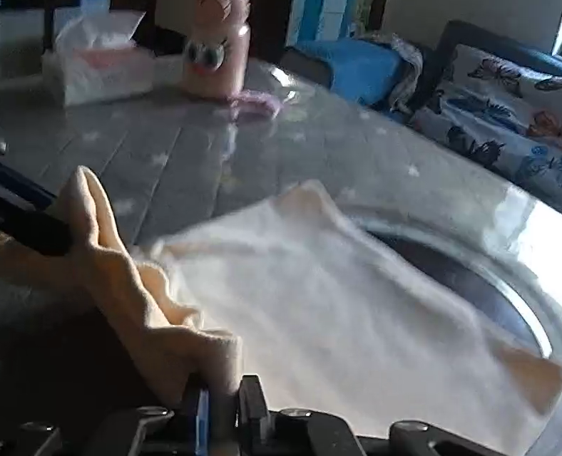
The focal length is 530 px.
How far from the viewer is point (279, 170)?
22.23 inches

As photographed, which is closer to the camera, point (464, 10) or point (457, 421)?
point (457, 421)

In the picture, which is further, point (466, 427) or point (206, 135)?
point (206, 135)

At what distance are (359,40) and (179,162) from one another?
150.5 centimetres

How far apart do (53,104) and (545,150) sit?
5.119 feet

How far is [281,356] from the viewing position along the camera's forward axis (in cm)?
33.1

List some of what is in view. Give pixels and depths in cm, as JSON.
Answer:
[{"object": "tissue pack", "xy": [100, 61], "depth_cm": 60.5}, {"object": "pink bottle", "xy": [218, 50], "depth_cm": 65.0}, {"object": "garment", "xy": [336, 300], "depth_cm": 38.8}]

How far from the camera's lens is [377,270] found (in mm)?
424

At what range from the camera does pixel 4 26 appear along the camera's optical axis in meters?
3.608

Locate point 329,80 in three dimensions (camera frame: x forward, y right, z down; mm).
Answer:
(1586, 153, -452)

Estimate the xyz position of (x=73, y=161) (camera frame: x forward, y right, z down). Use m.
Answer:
(0.505, -0.208, -0.070)

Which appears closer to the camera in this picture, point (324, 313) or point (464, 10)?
point (324, 313)

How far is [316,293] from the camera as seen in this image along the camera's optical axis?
39.0 cm

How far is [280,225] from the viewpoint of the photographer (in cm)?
45.2

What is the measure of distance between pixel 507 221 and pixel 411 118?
1304 mm

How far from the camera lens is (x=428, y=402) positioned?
1.044 feet

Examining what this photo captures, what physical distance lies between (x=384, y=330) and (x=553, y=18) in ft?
6.479

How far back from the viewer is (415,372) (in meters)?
0.339
